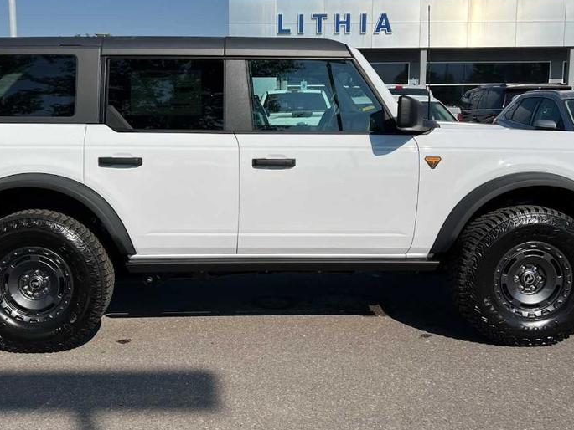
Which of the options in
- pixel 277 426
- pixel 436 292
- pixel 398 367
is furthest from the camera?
pixel 436 292

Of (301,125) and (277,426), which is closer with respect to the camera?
(277,426)

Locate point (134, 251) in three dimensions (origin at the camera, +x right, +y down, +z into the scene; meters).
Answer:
(-0.99, 0.24, 3.85)

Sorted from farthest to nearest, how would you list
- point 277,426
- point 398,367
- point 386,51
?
point 386,51
point 398,367
point 277,426

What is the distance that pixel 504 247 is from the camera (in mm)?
3914

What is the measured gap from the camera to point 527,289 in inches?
161

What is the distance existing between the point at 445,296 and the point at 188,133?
2.68 meters

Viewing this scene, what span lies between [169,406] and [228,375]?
468 millimetres

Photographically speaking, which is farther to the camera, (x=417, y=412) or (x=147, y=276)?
(x=147, y=276)

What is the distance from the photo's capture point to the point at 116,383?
3469 mm

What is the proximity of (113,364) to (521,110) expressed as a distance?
7.82 meters

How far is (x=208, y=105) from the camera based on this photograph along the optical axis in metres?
3.85

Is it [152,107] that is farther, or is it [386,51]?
[386,51]

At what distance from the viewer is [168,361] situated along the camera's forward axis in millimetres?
3751

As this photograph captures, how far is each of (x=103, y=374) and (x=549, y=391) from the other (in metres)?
2.56

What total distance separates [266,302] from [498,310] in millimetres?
1780

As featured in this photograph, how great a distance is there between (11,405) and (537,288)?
3308 millimetres

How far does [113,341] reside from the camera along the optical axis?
13.4 feet

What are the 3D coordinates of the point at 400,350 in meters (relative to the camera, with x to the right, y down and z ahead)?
(0.74, 0.88, 4.00)

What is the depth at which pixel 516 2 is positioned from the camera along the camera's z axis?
2288 centimetres

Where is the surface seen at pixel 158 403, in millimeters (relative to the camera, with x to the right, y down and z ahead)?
(-694, 1019, 3249)

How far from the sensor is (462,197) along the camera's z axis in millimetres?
3932

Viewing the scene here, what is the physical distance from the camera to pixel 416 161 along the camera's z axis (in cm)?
387
